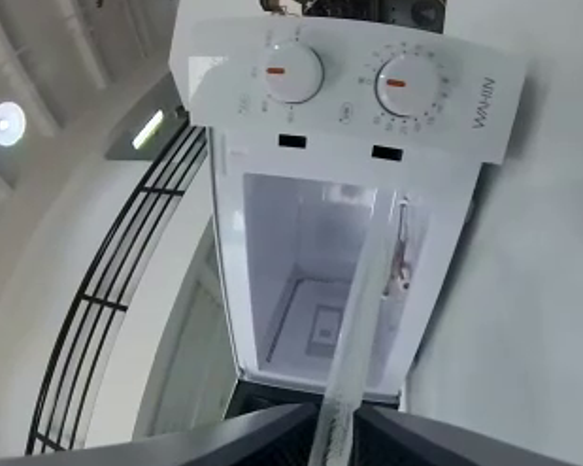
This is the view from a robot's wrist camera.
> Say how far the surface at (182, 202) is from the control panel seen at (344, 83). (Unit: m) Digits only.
3.39
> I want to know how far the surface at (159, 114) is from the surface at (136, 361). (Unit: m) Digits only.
4.20
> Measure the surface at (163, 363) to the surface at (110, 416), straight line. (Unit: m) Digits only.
0.71
